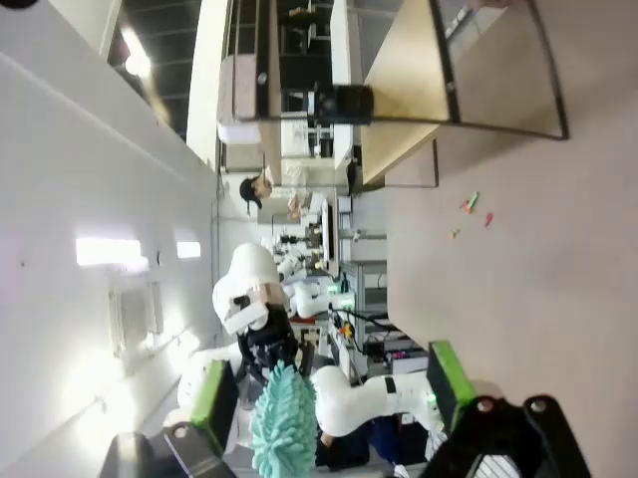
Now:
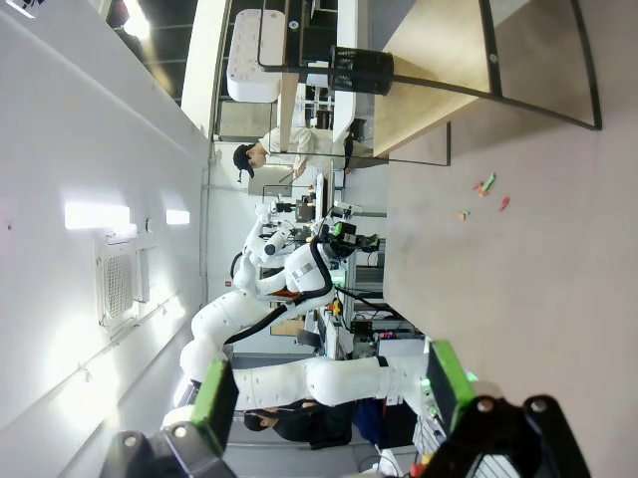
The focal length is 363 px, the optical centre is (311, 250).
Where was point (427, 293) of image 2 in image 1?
[427, 311]
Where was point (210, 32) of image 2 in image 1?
[210, 65]
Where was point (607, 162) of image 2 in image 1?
[573, 171]
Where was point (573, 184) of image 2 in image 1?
[545, 196]
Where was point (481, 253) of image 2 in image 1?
[471, 269]
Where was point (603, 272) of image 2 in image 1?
[576, 278]
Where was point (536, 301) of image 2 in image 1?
[520, 311]
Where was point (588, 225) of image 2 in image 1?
[560, 234]
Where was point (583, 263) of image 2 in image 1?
[558, 271]
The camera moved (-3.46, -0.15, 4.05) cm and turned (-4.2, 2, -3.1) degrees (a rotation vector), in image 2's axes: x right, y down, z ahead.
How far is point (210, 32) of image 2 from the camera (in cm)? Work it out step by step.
Match in image 1: (210, 65)
Lens distortion: too large to triangulate
Depth by eye ≈ 443.2 cm
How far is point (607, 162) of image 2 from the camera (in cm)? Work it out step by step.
Match in image 1: (573, 171)
Lens distortion: too large to triangulate
Depth by eye ≈ 30.4 cm
